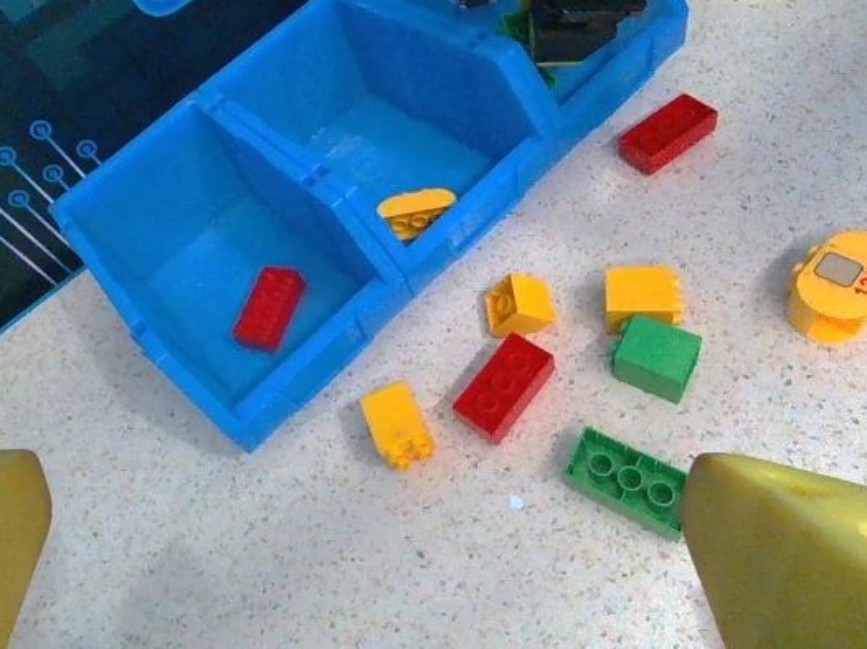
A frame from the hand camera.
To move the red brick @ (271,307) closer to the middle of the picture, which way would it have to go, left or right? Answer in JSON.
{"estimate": "right"}

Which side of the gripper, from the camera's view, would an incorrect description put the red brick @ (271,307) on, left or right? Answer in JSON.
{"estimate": "right"}

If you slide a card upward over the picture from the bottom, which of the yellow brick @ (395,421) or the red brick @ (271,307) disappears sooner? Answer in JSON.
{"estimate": "the yellow brick"}

